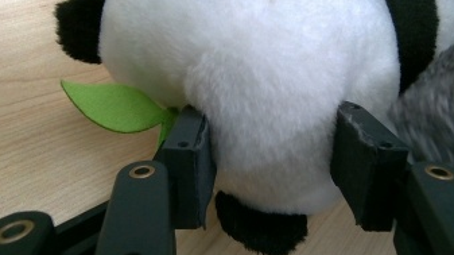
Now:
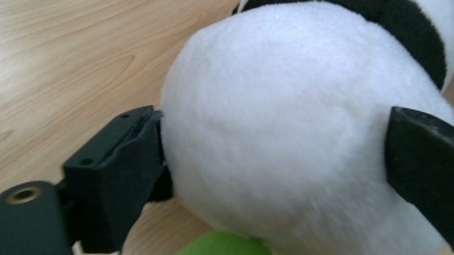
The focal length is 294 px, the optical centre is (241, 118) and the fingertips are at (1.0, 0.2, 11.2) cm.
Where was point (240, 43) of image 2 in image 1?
out of view
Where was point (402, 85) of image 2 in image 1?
[345, 9]
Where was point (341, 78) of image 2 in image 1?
out of view
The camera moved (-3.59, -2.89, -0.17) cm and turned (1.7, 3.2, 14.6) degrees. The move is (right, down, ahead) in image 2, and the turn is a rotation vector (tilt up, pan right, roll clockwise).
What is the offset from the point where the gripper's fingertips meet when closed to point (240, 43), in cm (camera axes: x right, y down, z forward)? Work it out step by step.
Same point in image 1: out of view, so can't triangulate
Depth by eye ≈ 9.6 cm
Right of the camera = (x − centre x) × depth / focal length = (240 − 241) × 9.6 / 294 = 0.0 cm
Down from the camera = (y − centre y) × depth / focal length = (43 − 118) × 9.6 / 294 = -2.4 cm
From the fingertips = (right, down, depth) − fingertips = (0.0, -2.4, 9.6) − (1.0, 0.2, 11.2) = (-1.0, -2.6, -1.6) cm
Between the fingers? no
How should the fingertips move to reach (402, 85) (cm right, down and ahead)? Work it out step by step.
Same point in image 1: (345, 9)
Lens distortion: small
Without the rotation = (345, 9) rotated by (-1.7, -3.2, -14.6) degrees = (297, 0)
Shift in x = 297 − 402 = -105 px
Pixels from centre = 297 − 241 = 56 px
Depth = (focal length × move right − pixels from centre × move ahead) / shift = (294 × (-3.59) − 56 × (-0.17)) / (-105) = (-1055.46 − (-9.52)) / (-105) = -1045.94 / (-105) = 10.0 cm
Right of the camera = (x − centre x) × depth / focal length = (402 − 241) × 10.0 / 294 = 5.5 cm
Down from the camera = (y − centre y) × depth / focal length = (85 − 118) × 10.0 / 294 = -1.1 cm
From the fingertips = (right, down, depth) − fingertips = (5.5, -1.1, 10.0) − (1.0, 0.2, 11.2) = (4.5, -1.3, -1.2) cm
Between the fingers? maybe
